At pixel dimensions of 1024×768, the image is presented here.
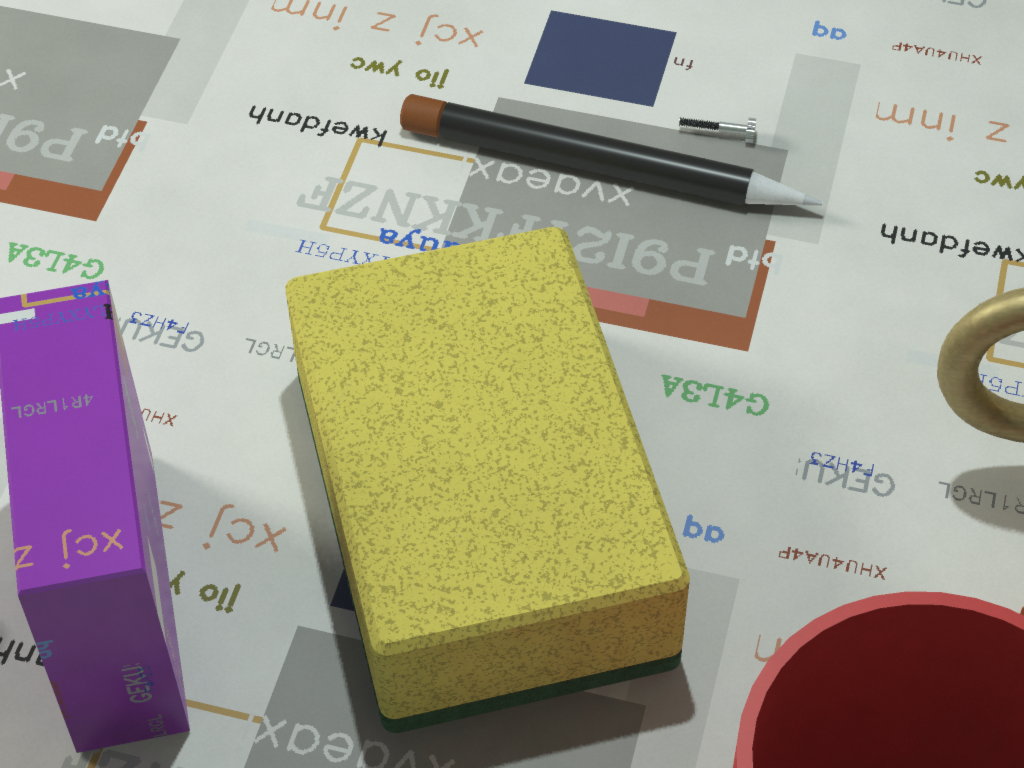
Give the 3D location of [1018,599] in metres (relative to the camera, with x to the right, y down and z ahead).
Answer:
(0.125, 0.053, 0.517)

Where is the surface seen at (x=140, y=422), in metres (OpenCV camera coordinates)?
(-0.092, 0.010, 0.518)

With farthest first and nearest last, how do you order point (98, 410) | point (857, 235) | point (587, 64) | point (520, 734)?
point (587, 64) → point (857, 235) → point (520, 734) → point (98, 410)

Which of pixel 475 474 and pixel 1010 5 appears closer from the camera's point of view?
pixel 475 474

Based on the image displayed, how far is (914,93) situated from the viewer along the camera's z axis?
62.4 cm

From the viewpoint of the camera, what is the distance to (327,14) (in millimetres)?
647

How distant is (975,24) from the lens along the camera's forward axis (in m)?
0.642

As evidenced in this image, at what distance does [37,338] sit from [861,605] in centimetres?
19.7

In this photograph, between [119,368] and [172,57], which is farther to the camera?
[172,57]

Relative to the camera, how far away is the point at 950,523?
0.531m

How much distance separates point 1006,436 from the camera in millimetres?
522

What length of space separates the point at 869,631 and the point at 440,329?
148 millimetres

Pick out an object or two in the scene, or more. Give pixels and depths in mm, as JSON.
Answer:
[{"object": "sponge", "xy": [485, 479], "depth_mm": 492}, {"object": "bolt", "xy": [723, 127], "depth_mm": 610}]

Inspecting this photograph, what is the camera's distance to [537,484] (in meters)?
0.491

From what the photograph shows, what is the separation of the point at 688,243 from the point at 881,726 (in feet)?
0.587

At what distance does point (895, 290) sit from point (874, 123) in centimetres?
6.4

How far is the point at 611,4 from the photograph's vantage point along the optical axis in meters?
0.649

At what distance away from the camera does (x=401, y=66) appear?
2.077 feet
